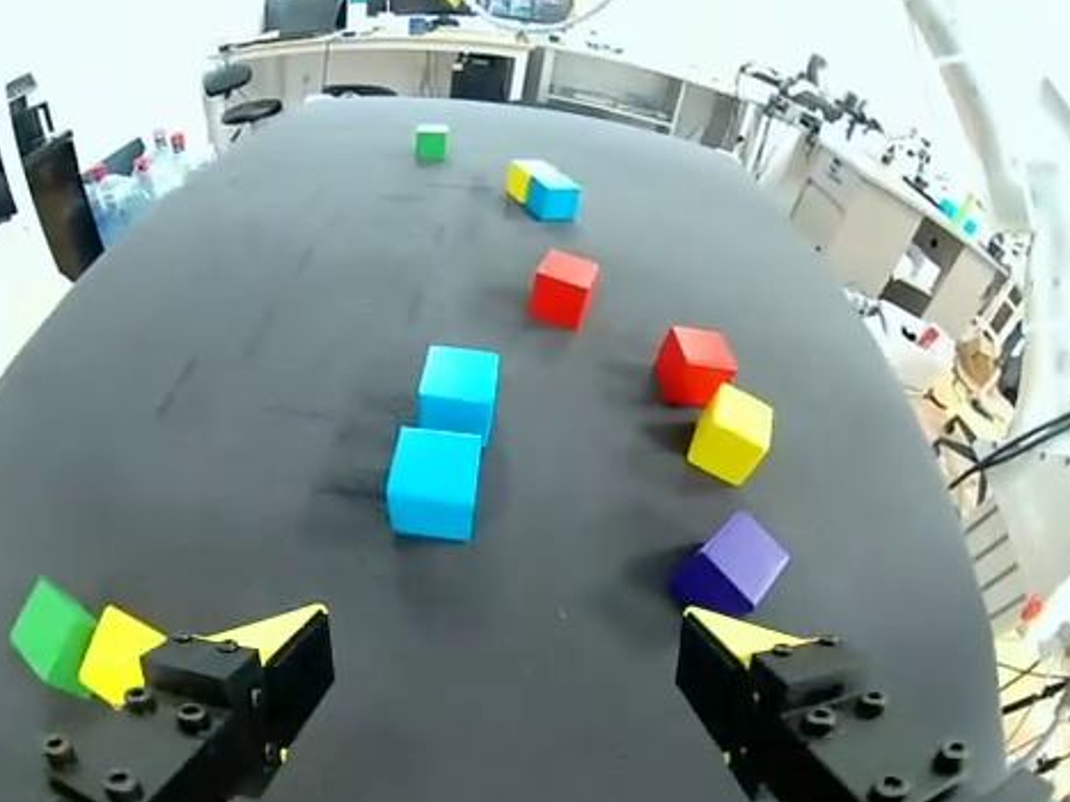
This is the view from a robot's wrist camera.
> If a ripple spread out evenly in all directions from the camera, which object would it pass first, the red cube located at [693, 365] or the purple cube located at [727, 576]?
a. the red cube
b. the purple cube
b.
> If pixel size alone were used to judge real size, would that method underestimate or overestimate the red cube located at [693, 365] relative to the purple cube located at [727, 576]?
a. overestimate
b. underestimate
b.
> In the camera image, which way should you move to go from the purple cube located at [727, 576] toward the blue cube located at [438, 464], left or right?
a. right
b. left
b.
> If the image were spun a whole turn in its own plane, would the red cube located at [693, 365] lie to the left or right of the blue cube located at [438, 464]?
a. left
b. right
b.
